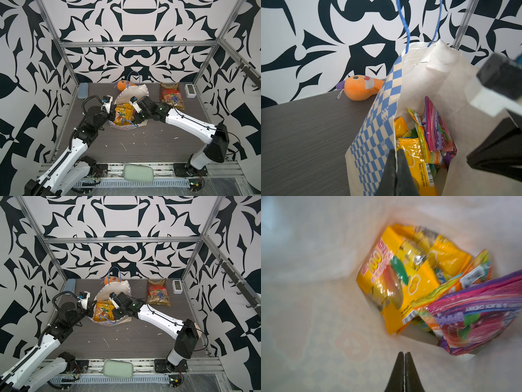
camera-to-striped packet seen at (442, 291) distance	150 millimetres
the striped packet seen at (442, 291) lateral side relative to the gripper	right
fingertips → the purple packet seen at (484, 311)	104 millimetres
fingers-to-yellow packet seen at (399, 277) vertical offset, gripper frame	25 millimetres up
